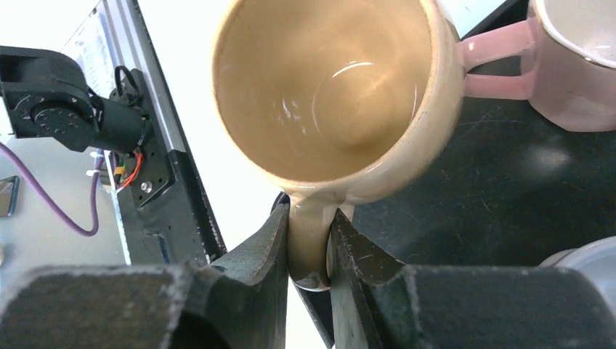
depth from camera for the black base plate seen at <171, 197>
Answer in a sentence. The scene depth at the black base plate seen at <171, 197> is 0.376m.
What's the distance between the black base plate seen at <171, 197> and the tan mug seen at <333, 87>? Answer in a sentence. The actual distance between the black base plate seen at <171, 197> and the tan mug seen at <333, 87> is close to 0.294m.
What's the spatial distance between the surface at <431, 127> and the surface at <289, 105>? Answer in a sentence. The distance from the surface at <431, 127> to the surface at <289, 105> is 0.074m.
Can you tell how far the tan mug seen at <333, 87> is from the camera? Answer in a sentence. The tan mug seen at <333, 87> has a depth from the camera of 0.154m.
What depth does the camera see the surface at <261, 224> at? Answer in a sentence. From the lens, the surface at <261, 224> is about 0.312m away.
